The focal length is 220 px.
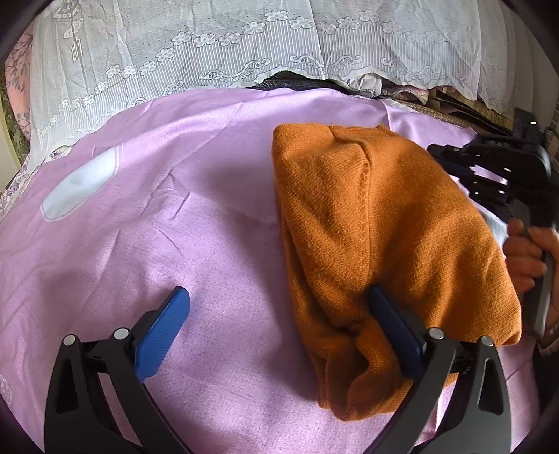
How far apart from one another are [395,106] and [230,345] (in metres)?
0.520

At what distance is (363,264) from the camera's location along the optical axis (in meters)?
0.095

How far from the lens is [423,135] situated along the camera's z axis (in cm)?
27.8

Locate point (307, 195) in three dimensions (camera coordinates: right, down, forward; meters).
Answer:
(0.016, -0.018, 0.113)

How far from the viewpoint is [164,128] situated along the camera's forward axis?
23.5 cm

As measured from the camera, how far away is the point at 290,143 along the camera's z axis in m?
0.131

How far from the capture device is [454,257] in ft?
0.263

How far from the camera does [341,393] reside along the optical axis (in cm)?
7.7

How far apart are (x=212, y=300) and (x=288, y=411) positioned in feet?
0.237

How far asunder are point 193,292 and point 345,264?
0.082 meters

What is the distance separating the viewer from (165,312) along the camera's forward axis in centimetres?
8.0

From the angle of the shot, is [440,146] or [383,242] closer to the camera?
[383,242]

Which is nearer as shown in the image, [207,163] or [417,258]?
[417,258]

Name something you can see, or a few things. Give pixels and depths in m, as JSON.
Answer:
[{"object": "folded orange garment", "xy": [377, 224], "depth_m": 0.106}, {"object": "bare pink sheet", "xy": [196, 196], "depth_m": 0.161}]

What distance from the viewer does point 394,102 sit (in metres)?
0.379

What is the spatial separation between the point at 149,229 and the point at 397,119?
15.26 inches

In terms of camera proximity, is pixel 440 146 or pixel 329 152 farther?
pixel 440 146

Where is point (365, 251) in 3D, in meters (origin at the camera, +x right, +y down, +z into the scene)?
(0.042, 0.011, 0.098)
